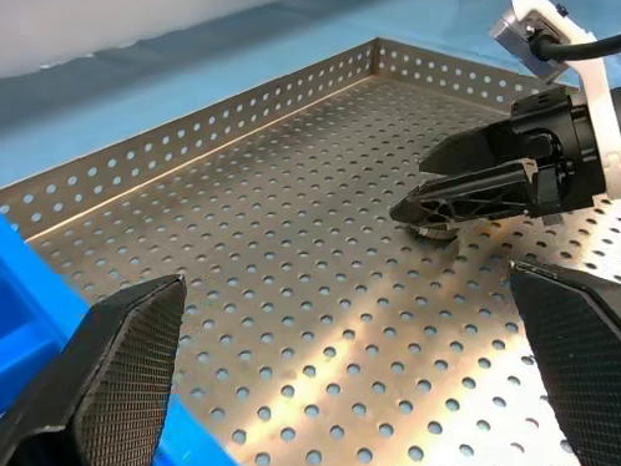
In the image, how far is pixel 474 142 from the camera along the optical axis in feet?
1.058

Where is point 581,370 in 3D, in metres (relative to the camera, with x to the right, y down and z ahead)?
(0.044, 0.022, 0.080)

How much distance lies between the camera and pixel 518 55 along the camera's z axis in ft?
0.801

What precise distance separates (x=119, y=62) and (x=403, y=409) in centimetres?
50.6

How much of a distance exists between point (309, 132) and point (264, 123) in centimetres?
4.3

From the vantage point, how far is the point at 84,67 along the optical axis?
542 millimetres

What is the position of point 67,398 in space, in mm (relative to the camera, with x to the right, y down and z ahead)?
(-31, 21, 63)

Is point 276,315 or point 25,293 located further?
point 276,315

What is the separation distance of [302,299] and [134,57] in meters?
0.435

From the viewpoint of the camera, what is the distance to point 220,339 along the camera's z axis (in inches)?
9.61

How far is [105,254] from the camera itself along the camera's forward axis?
29.1 centimetres

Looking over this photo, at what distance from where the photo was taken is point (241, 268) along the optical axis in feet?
0.922

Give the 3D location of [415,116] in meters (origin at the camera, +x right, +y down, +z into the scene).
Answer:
(0.093, -0.103, 0.435)

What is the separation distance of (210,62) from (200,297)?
378 mm

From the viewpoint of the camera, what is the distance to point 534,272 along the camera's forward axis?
0.097m

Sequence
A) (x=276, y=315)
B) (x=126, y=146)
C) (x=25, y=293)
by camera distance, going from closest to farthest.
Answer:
(x=25, y=293), (x=276, y=315), (x=126, y=146)

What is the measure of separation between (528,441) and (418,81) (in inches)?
14.62

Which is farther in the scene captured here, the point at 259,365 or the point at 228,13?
the point at 228,13

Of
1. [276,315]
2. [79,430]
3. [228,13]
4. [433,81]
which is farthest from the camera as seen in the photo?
[228,13]

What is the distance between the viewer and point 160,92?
1.621 ft

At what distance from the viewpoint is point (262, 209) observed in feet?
1.060

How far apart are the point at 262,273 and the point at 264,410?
0.083 metres

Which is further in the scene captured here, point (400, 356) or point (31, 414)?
point (400, 356)
